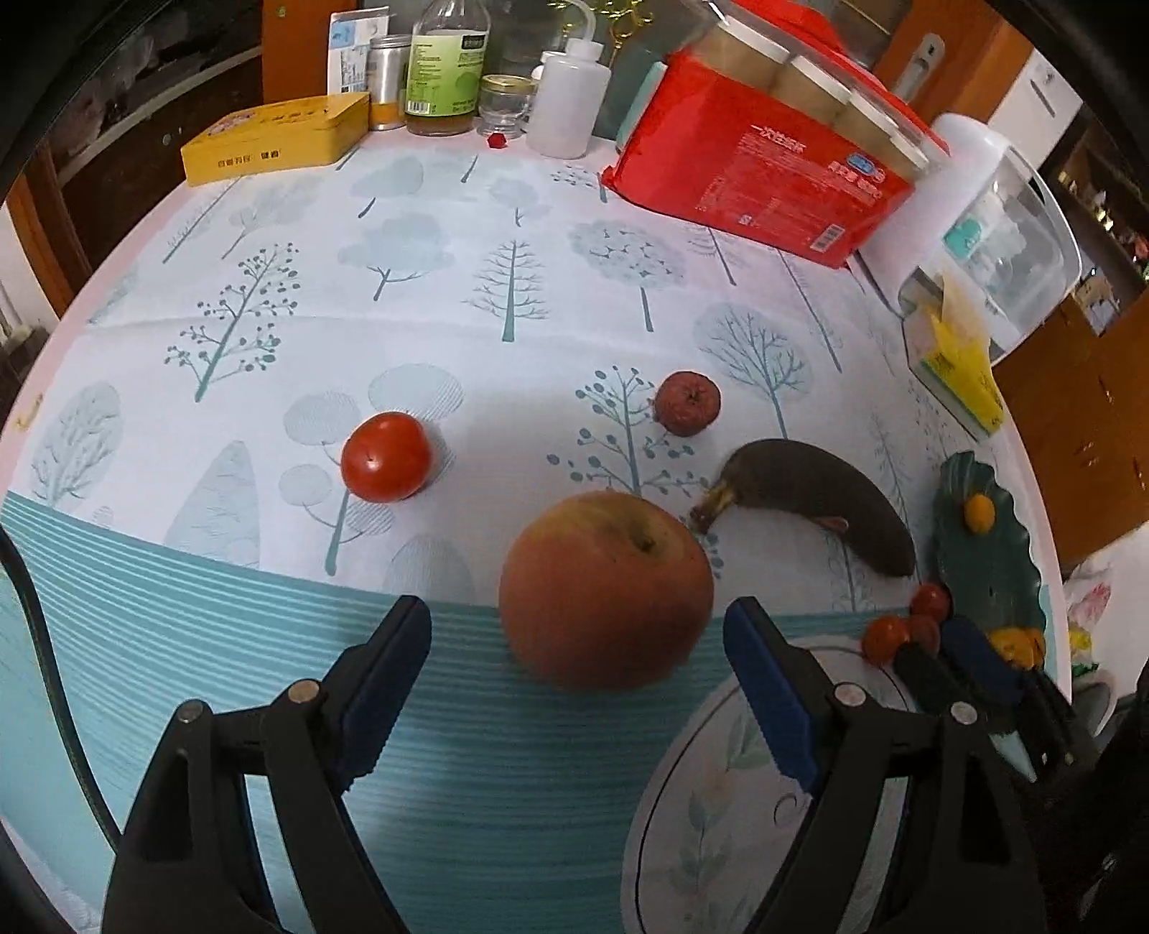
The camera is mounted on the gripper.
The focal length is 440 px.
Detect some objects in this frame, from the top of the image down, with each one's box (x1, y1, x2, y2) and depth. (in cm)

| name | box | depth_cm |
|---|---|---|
| red plastic package | [603, 0, 930, 267] | 24.7 |
| red cherry tomato | [340, 412, 433, 503] | 14.8 |
| red apple | [499, 491, 714, 690] | 11.6 |
| red cherry tomato | [909, 583, 952, 624] | 19.3 |
| red cherry tomato | [862, 615, 910, 666] | 17.5 |

